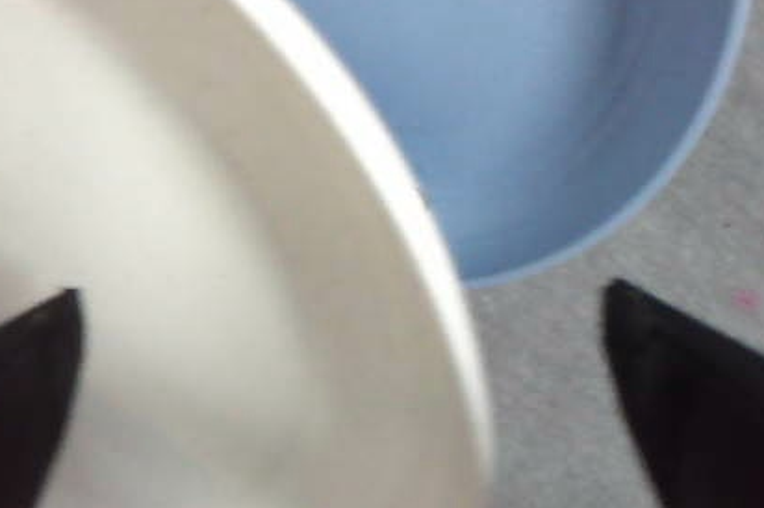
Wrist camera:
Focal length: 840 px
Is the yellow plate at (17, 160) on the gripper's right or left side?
left
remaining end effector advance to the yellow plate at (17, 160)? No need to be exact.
3 cm
